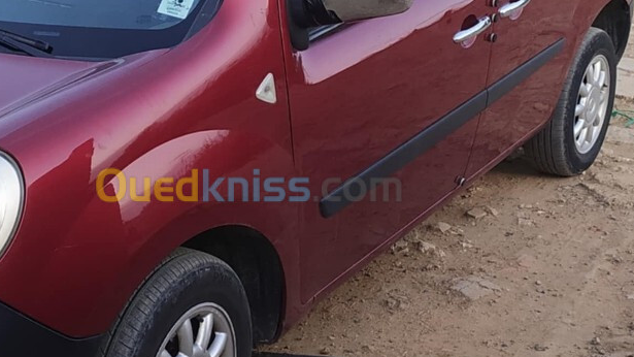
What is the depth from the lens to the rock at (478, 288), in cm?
421.9
